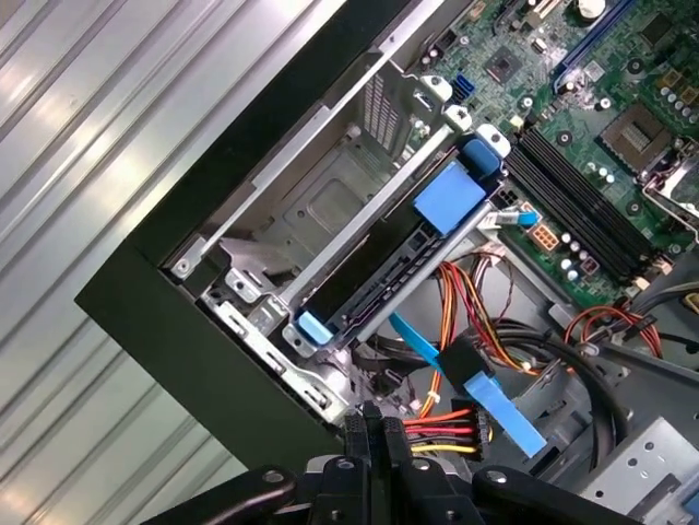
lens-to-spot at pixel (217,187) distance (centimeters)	17.7
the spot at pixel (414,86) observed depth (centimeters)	19.7
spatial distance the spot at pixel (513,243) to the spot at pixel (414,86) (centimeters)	18.1
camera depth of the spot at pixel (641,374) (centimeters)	26.6
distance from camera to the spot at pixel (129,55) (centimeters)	34.7
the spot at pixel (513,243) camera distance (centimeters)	33.5
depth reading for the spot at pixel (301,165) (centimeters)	31.1
